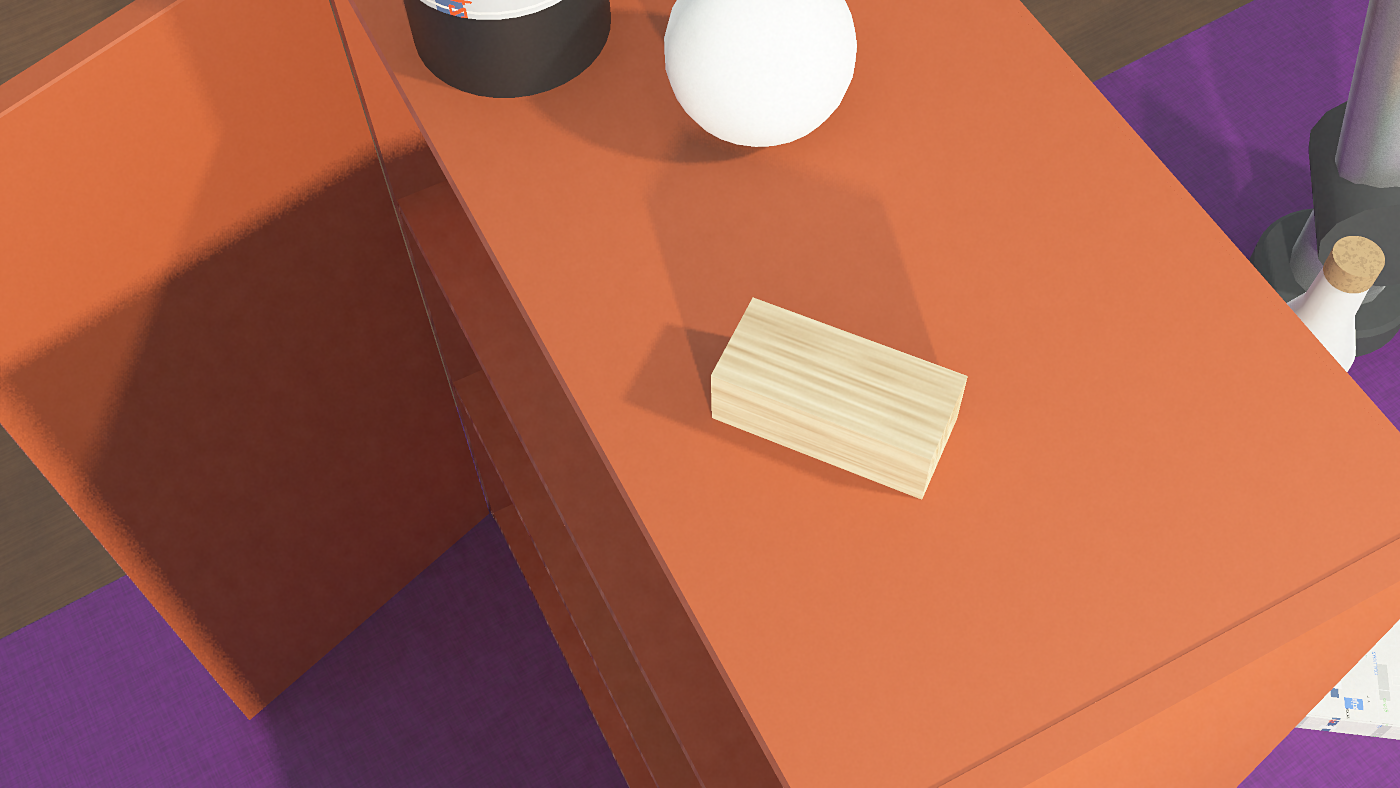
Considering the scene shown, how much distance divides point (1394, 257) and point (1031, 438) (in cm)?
66.8

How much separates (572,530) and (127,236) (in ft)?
0.749

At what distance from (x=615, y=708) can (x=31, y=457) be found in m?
0.427

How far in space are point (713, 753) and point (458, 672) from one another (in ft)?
1.435

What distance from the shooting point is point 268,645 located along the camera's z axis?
951 millimetres

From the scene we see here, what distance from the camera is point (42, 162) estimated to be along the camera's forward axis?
58.8 centimetres

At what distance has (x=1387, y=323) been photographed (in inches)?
43.20

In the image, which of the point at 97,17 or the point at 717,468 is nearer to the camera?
the point at 717,468

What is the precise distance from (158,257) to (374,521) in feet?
1.056

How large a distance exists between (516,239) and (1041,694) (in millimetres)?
233

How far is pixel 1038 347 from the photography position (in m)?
0.498

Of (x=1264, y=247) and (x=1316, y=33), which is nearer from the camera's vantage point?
(x=1264, y=247)

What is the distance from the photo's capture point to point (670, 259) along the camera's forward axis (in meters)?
0.520

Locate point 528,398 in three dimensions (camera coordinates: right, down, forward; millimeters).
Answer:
(-79, 2, 697)

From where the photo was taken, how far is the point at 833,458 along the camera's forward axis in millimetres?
473

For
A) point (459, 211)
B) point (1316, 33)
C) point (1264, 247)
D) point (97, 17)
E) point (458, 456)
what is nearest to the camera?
point (459, 211)

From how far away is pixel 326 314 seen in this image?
78.4cm

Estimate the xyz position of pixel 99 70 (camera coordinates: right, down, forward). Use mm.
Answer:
(-231, -125, 581)

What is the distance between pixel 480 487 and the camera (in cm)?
103.4

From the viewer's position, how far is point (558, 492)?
672mm

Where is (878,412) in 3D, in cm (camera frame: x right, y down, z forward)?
(5.4, 0.6, 45.6)

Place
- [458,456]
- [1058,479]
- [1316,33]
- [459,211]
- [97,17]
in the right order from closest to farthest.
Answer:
[1058,479] → [459,211] → [458,456] → [1316,33] → [97,17]
